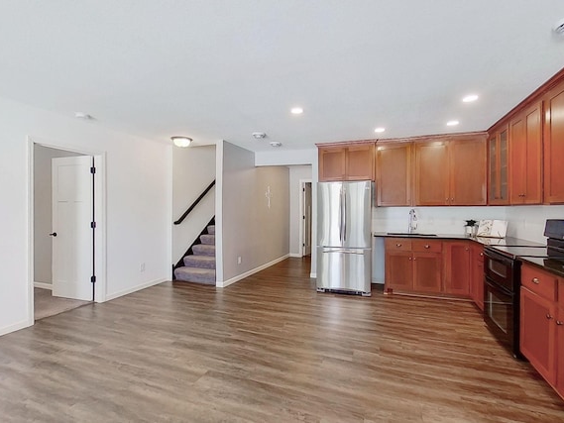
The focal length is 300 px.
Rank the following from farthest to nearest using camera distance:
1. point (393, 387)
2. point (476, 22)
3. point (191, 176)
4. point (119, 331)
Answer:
point (191, 176), point (119, 331), point (393, 387), point (476, 22)

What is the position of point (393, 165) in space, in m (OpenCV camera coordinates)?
(1.76, -0.72, 4.75)

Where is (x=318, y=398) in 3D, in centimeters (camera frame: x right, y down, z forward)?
(25, 128, 206)

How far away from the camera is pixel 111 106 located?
333 centimetres

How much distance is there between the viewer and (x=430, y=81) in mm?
2576

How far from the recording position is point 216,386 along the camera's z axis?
221cm

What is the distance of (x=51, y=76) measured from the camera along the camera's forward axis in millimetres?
2612

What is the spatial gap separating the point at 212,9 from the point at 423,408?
2738mm

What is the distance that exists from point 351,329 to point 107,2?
333cm

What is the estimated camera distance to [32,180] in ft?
11.2

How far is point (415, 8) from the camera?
165 centimetres

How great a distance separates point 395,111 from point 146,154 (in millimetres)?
3844

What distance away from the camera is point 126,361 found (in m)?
2.60

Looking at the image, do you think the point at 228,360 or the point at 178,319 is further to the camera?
the point at 178,319

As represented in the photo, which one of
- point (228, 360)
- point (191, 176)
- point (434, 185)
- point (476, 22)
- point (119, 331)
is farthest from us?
point (191, 176)

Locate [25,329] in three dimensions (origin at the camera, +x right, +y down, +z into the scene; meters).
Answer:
(-2.75, 1.26, 3.31)

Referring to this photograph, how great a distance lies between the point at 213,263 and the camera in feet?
18.2

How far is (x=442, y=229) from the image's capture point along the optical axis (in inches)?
189

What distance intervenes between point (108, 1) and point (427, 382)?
319 centimetres

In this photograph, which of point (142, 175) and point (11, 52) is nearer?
point (11, 52)

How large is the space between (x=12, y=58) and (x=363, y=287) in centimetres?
454

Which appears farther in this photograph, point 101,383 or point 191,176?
point 191,176

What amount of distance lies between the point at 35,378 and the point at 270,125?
3385 millimetres
